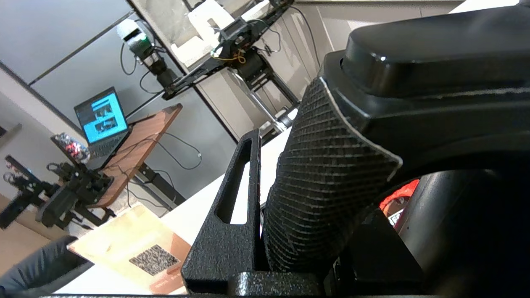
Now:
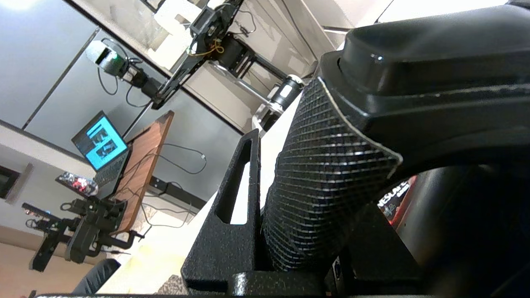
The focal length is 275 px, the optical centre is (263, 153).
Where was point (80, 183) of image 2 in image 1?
[74, 148]
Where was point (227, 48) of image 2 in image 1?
[248, 60]
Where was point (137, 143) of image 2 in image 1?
[138, 126]
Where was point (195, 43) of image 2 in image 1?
[220, 47]
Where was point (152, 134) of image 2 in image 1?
[156, 121]
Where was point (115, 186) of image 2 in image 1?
[105, 162]
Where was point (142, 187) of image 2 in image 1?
[132, 168]
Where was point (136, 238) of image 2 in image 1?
[111, 218]
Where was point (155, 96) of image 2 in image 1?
[169, 86]
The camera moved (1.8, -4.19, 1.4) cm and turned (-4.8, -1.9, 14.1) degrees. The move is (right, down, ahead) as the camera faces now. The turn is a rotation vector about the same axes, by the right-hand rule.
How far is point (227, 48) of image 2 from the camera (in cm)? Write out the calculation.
Same point in image 1: (248, 60)
Lens distortion: small
Without the rotation = (248, 60) rotated by (4.8, 1.9, -14.1) degrees = (231, 40)
Parallax in y = 40 - 48 = -8 px, too small to triangulate
Depth: about 118.9 cm
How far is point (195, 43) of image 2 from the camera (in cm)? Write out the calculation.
Same point in image 1: (220, 47)
Lens distortion: small
Without the rotation = (220, 47) rotated by (4.8, 1.9, -14.1) degrees = (200, 34)
Parallax in y = 34 - 43 = -9 px, too small to triangulate
Depth: about 112.1 cm
